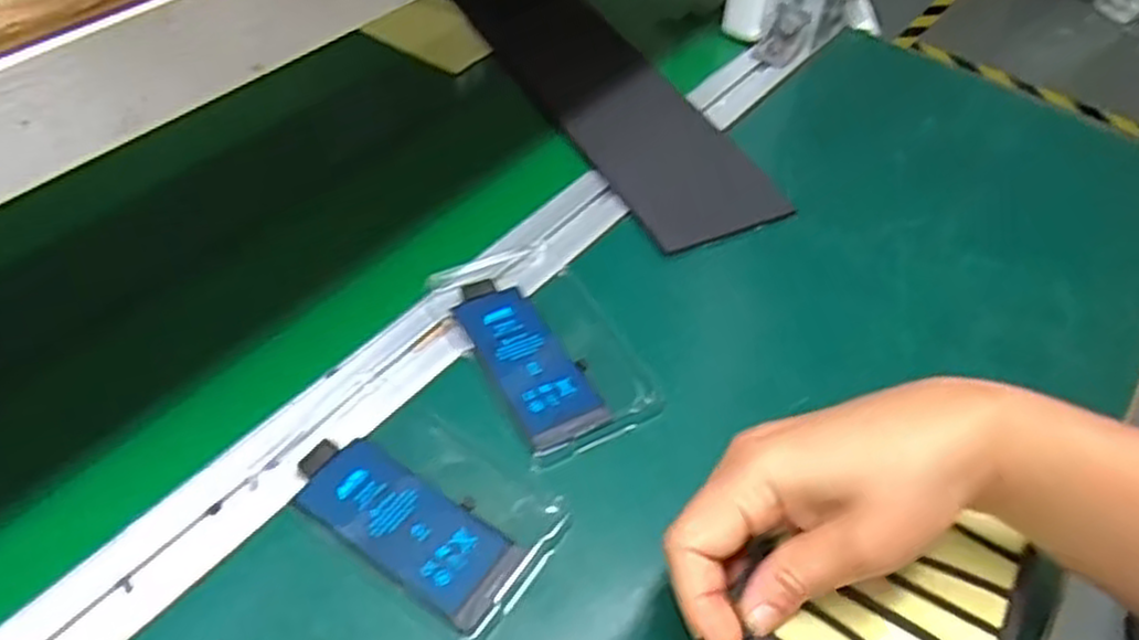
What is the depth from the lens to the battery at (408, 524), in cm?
37.0
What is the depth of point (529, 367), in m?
0.435
